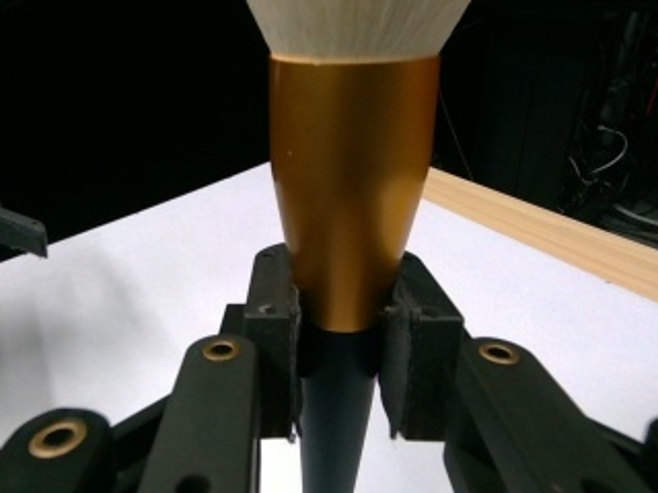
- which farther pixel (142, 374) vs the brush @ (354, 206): pixel (142, 374)
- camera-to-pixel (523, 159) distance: 137.7 centimeters
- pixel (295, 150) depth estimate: 6.8 centimeters
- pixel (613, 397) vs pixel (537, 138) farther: pixel (537, 138)
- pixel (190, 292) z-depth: 38.2 centimeters
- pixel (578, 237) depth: 43.7 centimeters
